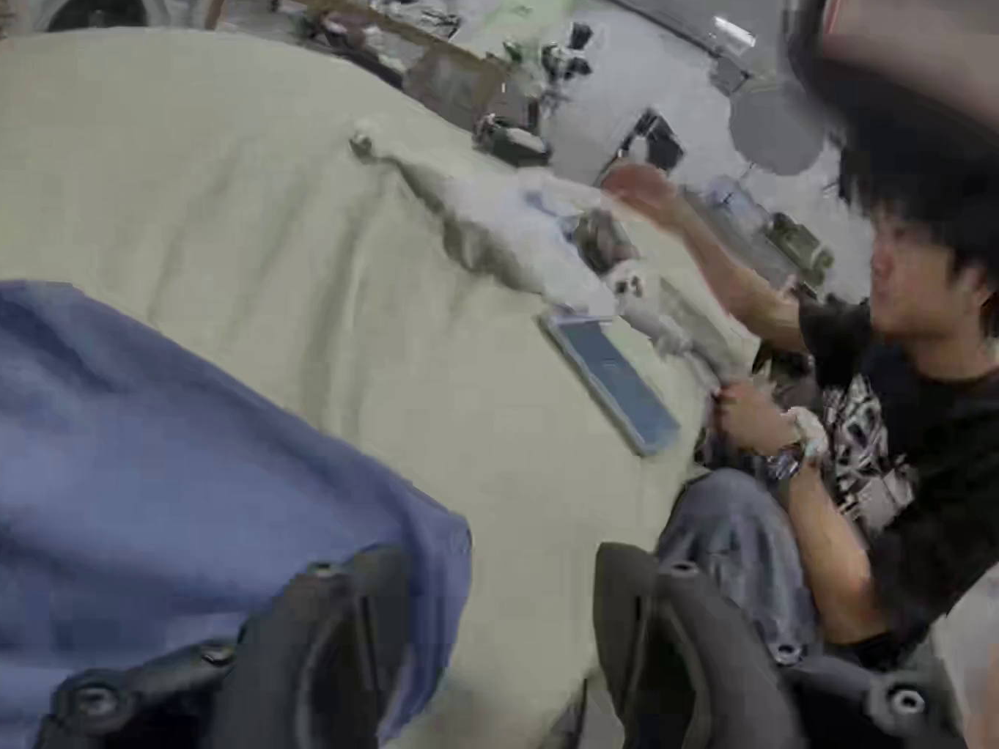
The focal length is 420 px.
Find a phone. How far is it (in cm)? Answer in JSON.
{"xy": [638, 415], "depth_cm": 33.9}
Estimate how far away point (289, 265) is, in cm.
24.7
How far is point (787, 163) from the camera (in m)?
2.482
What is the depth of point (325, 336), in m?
0.227
